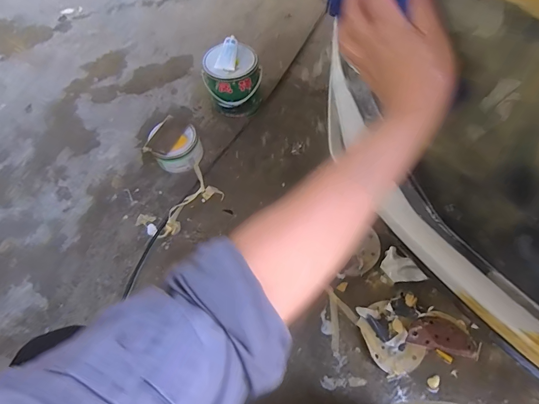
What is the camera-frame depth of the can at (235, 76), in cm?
99.2
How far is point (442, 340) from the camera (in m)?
0.714
